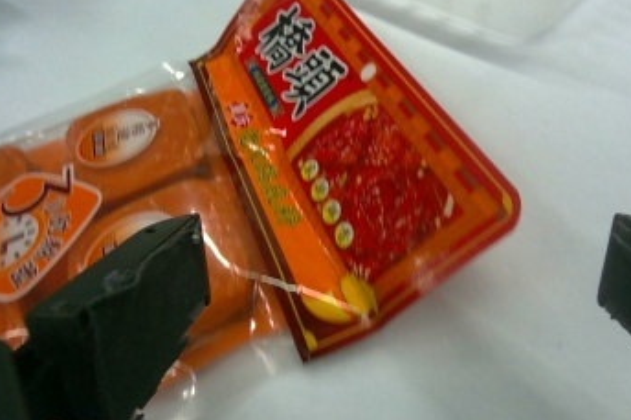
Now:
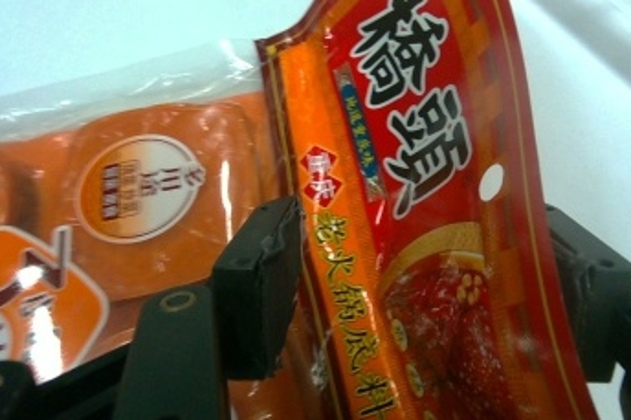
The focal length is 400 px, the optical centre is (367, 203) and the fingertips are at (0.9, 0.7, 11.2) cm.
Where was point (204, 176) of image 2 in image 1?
[160, 124]
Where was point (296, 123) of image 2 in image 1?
[220, 93]
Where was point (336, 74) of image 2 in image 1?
[245, 62]
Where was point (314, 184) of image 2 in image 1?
[236, 119]
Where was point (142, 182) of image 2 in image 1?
[118, 134]
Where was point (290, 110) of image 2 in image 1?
[216, 88]
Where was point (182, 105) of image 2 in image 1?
[141, 95]
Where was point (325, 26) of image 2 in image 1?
[235, 42]
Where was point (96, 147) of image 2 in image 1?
[85, 126]
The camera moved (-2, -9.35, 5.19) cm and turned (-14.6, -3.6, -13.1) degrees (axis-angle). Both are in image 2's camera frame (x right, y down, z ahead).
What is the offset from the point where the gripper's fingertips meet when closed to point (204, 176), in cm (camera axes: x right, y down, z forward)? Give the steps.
Match in image 1: (160, 124)
Lens distortion: small
Without the rotation = (160, 124) rotated by (14.6, 3.6, 13.1) degrees = (208, -32)
Parallax in y = -32 - 176 = -208 px
Pixels from centre = -32 - 203 = -235 px
Depth = (focal length · move down - pixels from centre · move ahead) / parallax = (400 · (-9.35) - (-235) · 5.19) / (-208) = (-3740 - (-1219.65)) / (-208) = -2520.35 / (-208) = 12.1 cm
Right of the camera = (x - centre x) · depth / focal length = (204 - 367) · 12.1 / 400 = -4.9 cm
Down from the camera = (y - centre y) · depth / focal length = (176 - 203) · 12.1 / 400 = -0.8 cm
From the fingertips = (right, down, depth) - fingertips = (-4.9, -0.8, 12.1) - (0.9, 0.7, 11.2) = (-5.8, -1.5, 0.9) cm
Would closing now pinch that exact spot? no
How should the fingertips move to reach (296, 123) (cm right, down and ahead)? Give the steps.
Match in image 1: (220, 93)
Lens distortion: small
Without the rotation = (220, 93) rotated by (14.6, 3.6, 13.1) degrees = (276, -56)
Parallax in y = -56 - 123 = -179 px
Pixels from centre = -56 - 203 = -259 px
Depth = (focal length · move down - pixels from centre · move ahead) / parallax = (400 · (-9.35) - (-259) · 5.19) / (-179) = (-3740 - (-1344.21)) / (-179) = -2395.79 / (-179) = 13.4 cm
Right of the camera = (x - centre x) · depth / focal length = (296 - 367) · 13.4 / 400 = -2.4 cm
Down from the camera = (y - centre y) · depth / focal length = (123 - 203) · 13.4 / 400 = -2.7 cm
From the fingertips = (right, down, depth) - fingertips = (-2.4, -2.7, 13.4) - (0.9, 0.7, 11.2) = (-3.3, -3.4, 2.2) cm
Would closing now pinch that exact spot? no
